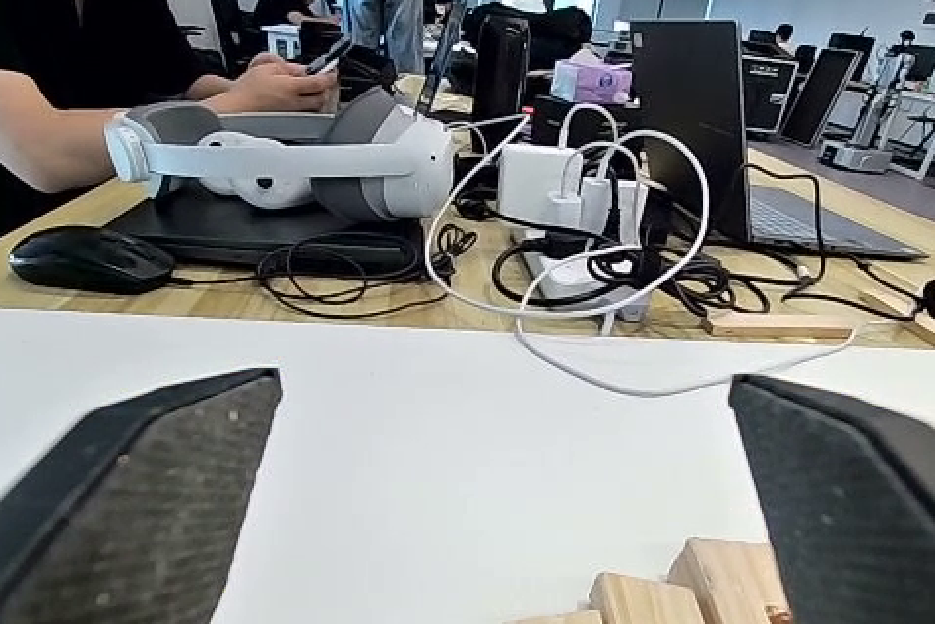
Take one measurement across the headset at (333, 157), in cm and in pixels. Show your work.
Real size ≈ 26.8 cm
Opposite edges: (119, 173), (453, 149)
Apparent size = √((453 − 119)² + (173 − 149)²) = 335 px
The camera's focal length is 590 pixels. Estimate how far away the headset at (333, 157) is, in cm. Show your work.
Distance = focal length × real size / apparent size = 590 × 26.8 / 335 = 47.2 cm
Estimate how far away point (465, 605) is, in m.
0.23
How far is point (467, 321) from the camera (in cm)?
44.7
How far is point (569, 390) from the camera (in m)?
0.37
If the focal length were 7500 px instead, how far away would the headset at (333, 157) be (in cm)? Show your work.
Distance = focal length × real size / apparent size = 7500 × 26.8 / 335 = 600.0 cm
